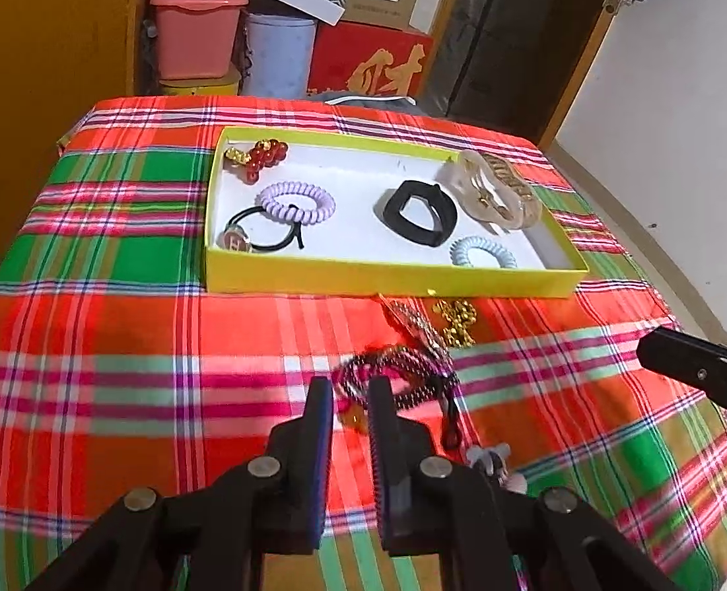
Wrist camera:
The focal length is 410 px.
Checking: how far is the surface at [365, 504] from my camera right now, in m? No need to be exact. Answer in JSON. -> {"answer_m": 0.17}
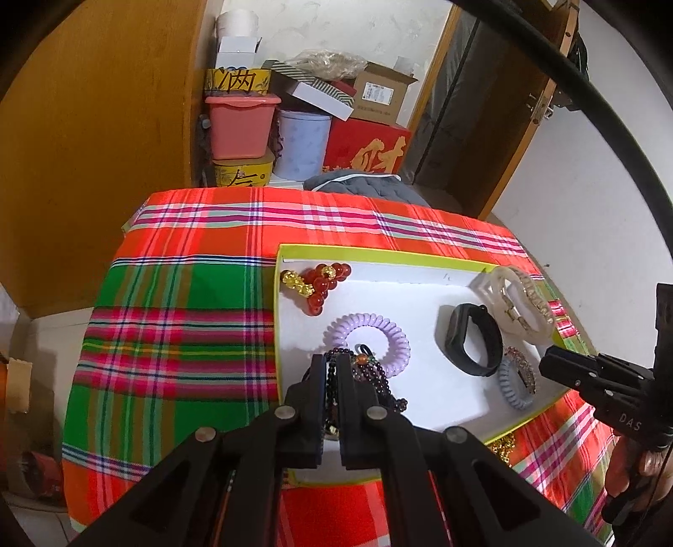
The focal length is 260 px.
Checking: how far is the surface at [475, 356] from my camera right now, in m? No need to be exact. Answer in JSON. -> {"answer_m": 0.19}
